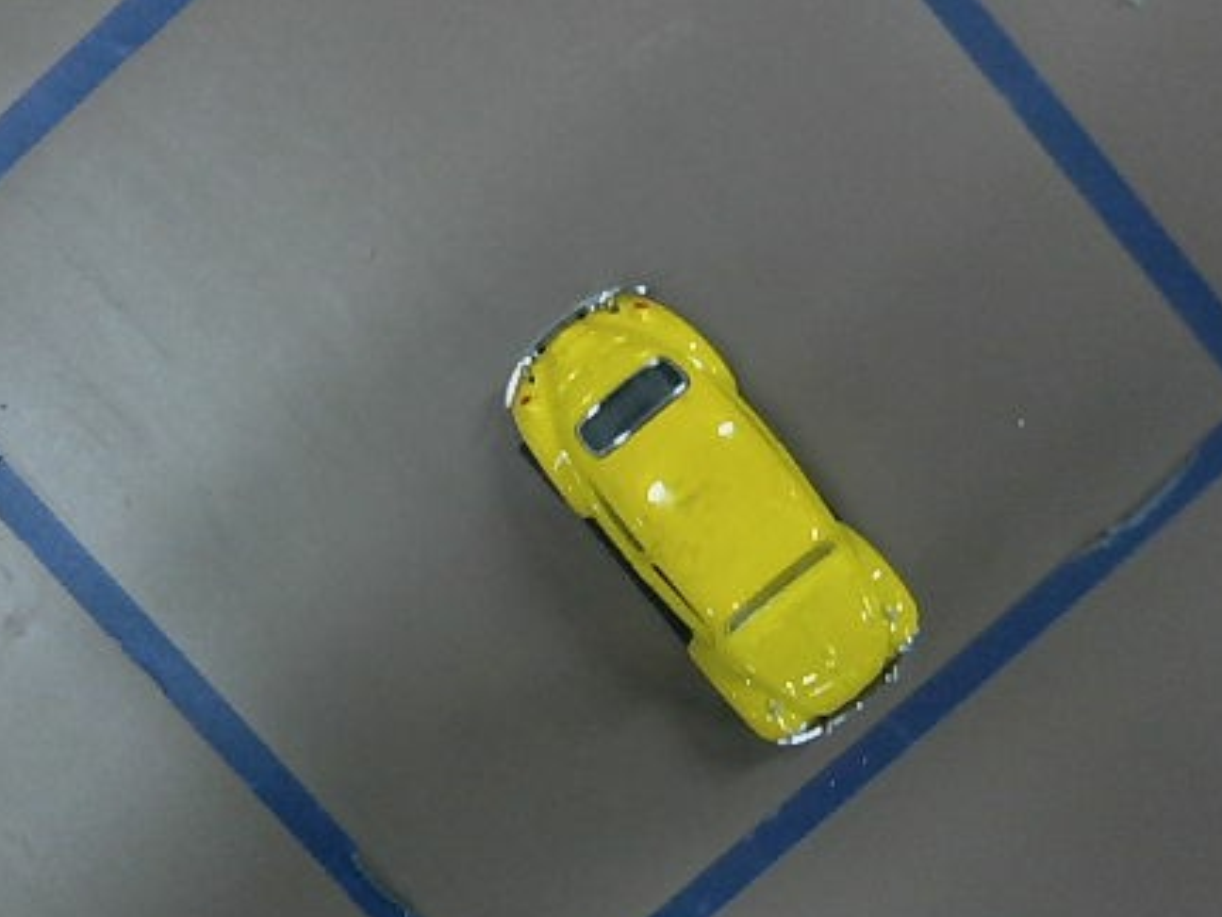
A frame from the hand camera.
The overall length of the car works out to 4.3 inches.
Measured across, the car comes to 1.7 inches.
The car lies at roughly 11.2 inches from the camera.
